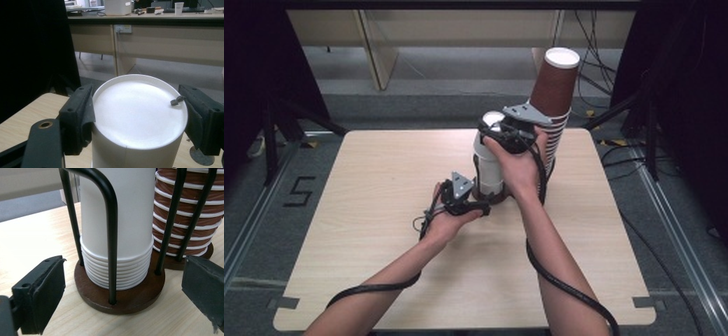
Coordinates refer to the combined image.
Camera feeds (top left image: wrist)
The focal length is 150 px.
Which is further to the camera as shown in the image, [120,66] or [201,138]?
[120,66]

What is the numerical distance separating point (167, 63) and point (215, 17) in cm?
146.3

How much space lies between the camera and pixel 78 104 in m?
0.076

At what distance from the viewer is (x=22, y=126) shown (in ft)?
1.460

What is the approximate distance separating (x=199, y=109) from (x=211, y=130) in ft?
0.039

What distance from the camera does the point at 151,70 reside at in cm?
202.2

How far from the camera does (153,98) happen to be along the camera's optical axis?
9.5 cm

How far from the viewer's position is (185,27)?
4.129 feet

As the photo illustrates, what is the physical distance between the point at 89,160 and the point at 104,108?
11.47 inches

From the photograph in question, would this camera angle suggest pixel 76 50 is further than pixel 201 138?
Yes

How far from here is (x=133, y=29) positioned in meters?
1.471

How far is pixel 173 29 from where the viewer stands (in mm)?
1301

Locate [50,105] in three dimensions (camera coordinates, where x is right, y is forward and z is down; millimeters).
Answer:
(-207, 521, 72)

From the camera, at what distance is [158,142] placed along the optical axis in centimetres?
7.1

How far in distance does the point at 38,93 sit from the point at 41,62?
0.899 feet

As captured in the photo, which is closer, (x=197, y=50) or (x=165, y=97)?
(x=165, y=97)

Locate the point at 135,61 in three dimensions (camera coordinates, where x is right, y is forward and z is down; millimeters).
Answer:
(343, 2195, -330)
